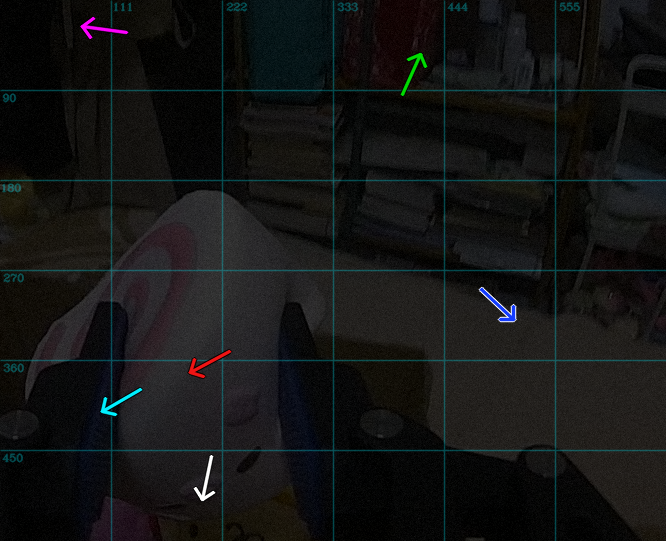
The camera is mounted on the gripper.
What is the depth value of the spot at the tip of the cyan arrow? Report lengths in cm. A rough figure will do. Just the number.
8
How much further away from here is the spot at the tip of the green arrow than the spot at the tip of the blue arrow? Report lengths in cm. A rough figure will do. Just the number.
49
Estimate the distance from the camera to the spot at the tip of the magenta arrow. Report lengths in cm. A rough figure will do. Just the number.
90
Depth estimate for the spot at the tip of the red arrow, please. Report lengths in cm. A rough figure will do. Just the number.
10
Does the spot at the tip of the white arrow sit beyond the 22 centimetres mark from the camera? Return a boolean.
False
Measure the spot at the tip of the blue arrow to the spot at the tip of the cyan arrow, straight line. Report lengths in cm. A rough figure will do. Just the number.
44
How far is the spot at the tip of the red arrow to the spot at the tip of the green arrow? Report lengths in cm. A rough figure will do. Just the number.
97
